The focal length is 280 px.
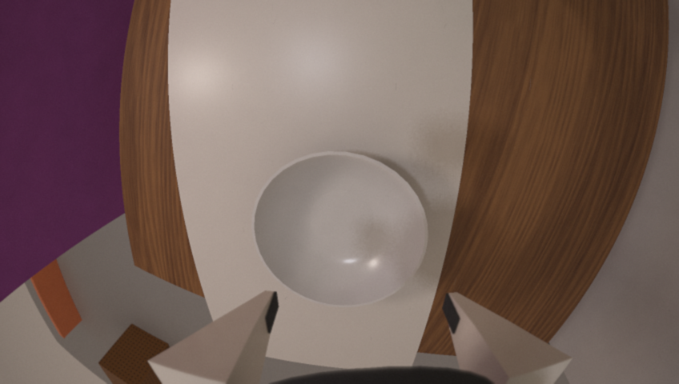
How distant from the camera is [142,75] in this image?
0.896 feet

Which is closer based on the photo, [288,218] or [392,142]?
[392,142]

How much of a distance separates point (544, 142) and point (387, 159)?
18.5 cm

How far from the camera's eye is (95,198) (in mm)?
428

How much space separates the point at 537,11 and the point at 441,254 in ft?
1.004

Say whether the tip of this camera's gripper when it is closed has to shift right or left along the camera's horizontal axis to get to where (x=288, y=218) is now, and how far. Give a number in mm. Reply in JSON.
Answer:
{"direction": "left", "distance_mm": 67}

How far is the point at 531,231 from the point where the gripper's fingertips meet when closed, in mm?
279

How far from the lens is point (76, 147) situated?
350mm

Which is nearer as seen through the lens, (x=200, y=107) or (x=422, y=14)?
(x=422, y=14)

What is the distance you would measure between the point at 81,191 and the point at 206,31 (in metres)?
0.427

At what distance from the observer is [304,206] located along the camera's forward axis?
30.3 cm

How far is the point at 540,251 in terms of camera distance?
29.5 cm

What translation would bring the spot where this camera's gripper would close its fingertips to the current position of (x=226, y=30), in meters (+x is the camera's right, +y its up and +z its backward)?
(-0.134, 0.229, -0.120)

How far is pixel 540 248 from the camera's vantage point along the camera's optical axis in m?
0.294

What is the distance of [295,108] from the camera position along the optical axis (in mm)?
272

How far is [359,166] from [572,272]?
1.186 ft

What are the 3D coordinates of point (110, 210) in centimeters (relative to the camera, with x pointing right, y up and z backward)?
(-52.1, -4.3, -47.9)

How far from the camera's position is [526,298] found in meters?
0.323

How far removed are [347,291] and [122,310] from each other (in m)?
2.225

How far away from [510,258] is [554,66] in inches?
9.48

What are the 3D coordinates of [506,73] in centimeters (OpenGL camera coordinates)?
(17.2, 12.3, -23.2)

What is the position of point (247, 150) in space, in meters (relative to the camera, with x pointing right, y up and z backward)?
(-0.102, 0.046, -0.293)

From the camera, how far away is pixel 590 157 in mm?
244

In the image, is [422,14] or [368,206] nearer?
[422,14]
